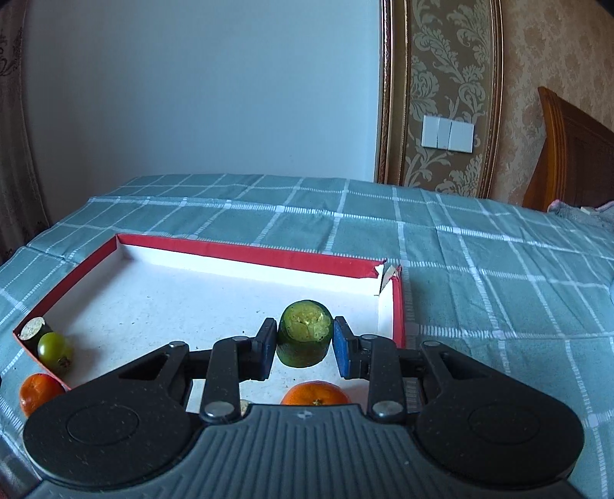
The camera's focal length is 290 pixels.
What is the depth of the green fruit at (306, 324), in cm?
14.7
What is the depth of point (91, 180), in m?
0.78
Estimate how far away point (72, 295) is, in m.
0.23
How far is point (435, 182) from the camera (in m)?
0.76
